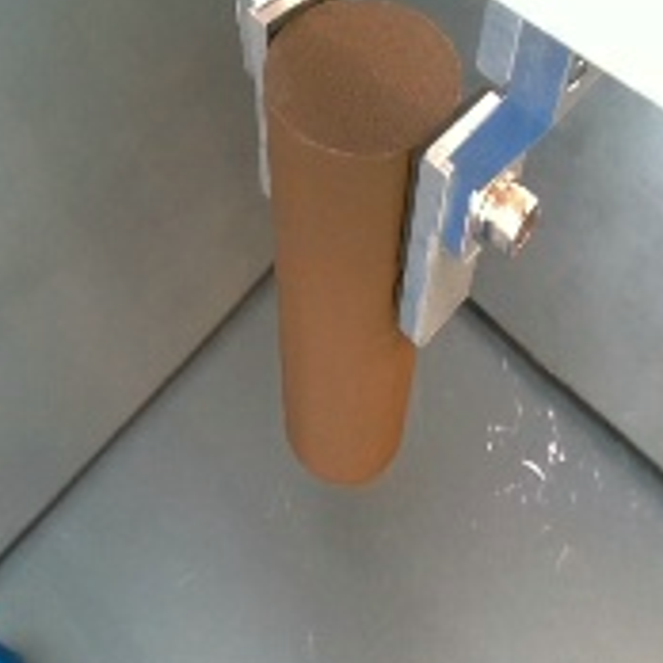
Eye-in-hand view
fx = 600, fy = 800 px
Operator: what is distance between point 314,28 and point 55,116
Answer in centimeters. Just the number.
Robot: 21.0
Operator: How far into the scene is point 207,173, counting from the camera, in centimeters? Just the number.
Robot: 34.1
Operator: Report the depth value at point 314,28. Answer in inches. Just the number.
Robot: 5.2
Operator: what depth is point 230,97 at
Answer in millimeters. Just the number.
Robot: 346
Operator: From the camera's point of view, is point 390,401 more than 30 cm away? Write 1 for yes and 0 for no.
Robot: 0
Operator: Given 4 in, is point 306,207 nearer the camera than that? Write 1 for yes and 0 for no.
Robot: 0
